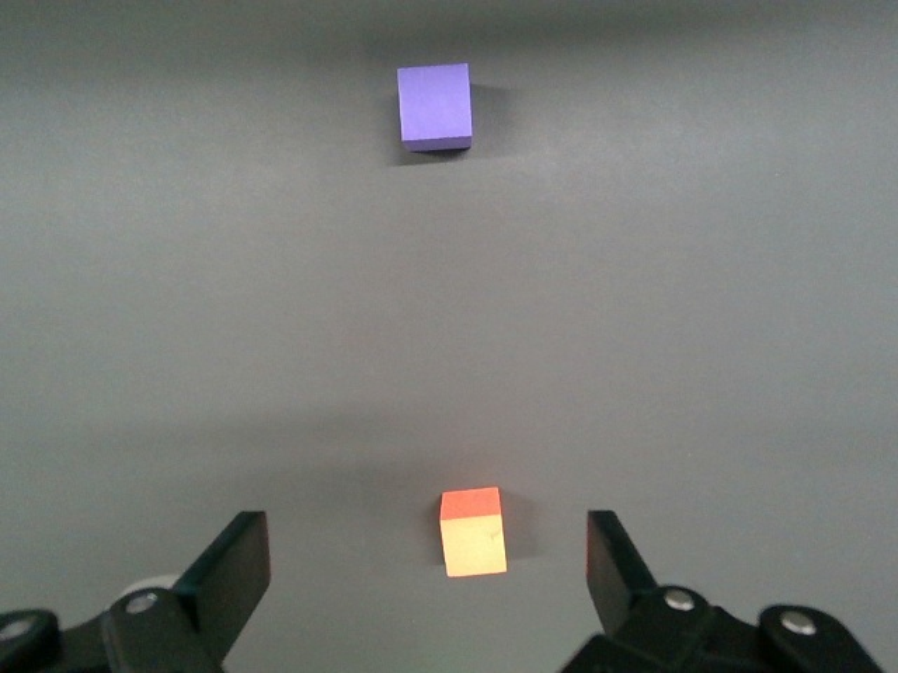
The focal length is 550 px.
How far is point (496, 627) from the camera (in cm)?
61.4
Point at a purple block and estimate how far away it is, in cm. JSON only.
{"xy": [432, 105], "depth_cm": 46.7}
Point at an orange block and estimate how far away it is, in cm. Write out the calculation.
Location: (473, 532)
Edge pixels: (468, 490), (476, 575)
Apparent span = √((476 - 468)² + (575 - 490)²) = 85 px
Physical span ≈ 8.4 cm
Depth = focal length × physical span / apparent span = 550 × 8.4 / 85 = 54.4 cm
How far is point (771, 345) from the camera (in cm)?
55.1
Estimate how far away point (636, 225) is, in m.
0.535
